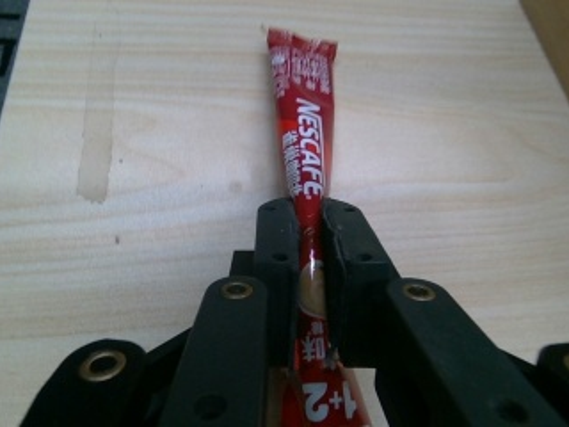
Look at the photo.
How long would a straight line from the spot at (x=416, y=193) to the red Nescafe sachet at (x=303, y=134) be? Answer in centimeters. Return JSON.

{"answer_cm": 4.7}

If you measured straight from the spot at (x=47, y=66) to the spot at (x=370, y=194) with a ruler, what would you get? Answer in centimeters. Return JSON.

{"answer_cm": 12.3}

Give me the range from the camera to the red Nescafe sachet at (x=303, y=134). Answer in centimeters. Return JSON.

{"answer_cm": 11.0}

